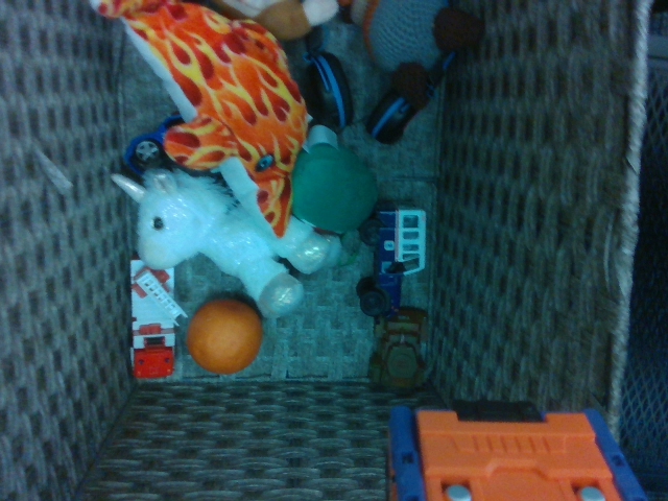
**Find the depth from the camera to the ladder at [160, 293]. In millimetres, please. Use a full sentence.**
The camera is separated from the ladder at [160, 293] by 629 mm.

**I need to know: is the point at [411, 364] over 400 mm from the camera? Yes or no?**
yes

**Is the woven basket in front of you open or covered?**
The basket is open.

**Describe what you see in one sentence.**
I'm looking down into a gray woven basket holding assorted toys, including a flame-patterned plush, a white plush unicorn, an orange ball, a green round object and several toy vehicles, with an orange and blue object at the lower right edge.

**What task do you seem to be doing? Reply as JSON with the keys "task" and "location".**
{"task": "possibly picking up or putting away toys", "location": "a woven basket"}

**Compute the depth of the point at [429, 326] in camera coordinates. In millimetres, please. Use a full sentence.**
By my estimate, the point at [429, 326] is 663 mm from the camera.

